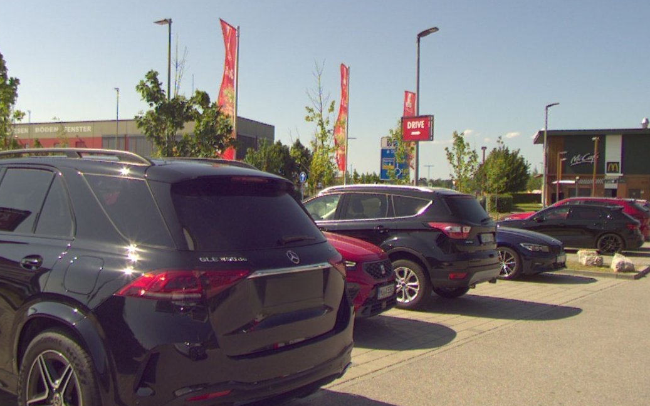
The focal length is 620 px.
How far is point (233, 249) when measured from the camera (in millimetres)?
3360

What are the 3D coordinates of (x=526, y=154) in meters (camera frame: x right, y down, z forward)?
(20.69, -4.95, 70.44)

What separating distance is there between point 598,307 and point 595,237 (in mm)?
10696

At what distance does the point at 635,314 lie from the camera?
9306 mm

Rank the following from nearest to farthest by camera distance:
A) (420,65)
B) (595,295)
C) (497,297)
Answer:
(497,297) → (595,295) → (420,65)

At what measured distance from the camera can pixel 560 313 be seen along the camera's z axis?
9088 mm

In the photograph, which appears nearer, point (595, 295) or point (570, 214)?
point (595, 295)

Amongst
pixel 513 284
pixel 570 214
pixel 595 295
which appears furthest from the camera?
pixel 570 214

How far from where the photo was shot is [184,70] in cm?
1541

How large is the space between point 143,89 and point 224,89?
3.27 meters

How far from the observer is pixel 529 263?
12.7 meters

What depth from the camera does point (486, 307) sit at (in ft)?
30.4

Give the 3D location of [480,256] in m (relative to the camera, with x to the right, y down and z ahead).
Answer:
(2.01, 0.69, 8.83)

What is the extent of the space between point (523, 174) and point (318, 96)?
5274 cm

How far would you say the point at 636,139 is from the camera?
270 feet

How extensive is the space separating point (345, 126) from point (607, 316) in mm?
16955

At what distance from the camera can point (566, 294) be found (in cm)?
1099

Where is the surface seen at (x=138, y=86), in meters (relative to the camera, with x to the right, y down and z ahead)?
(-4.70, -2.86, 15.17)

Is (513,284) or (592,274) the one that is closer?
(513,284)

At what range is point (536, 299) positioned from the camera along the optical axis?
10406 millimetres

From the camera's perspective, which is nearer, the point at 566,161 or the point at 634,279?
the point at 634,279

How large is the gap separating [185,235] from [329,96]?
18.9m

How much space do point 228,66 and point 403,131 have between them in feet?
17.3
